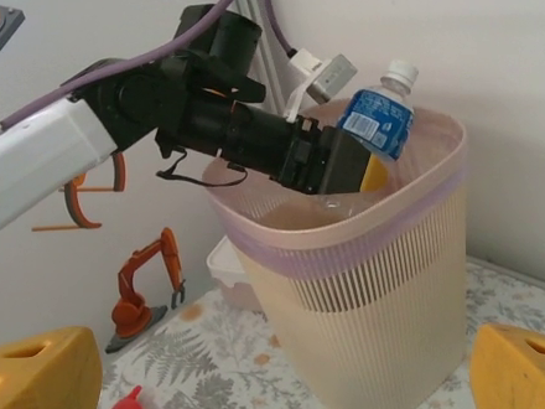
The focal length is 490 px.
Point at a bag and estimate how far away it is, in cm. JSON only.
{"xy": [300, 252], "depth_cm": 41.1}
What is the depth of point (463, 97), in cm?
68.5
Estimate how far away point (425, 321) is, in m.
0.505
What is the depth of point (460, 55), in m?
0.657
